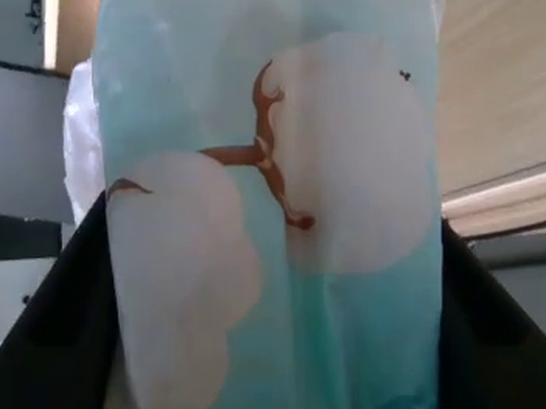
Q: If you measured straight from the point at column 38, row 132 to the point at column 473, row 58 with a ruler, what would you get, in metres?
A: Measured point to point, the point at column 38, row 132 and the point at column 473, row 58 are 0.986m apart.
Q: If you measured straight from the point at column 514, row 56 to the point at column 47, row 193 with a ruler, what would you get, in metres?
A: Measured point to point, the point at column 514, row 56 and the point at column 47, row 193 are 1.169m apart.
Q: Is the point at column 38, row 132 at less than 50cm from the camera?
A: No.
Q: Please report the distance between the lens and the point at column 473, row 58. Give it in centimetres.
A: The point at column 473, row 58 is at a depth of 26.3cm.
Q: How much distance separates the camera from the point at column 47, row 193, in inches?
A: The camera is separated from the point at column 47, row 193 by 47.6in.
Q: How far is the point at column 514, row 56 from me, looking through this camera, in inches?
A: The camera sees the point at column 514, row 56 at a depth of 9.5in.
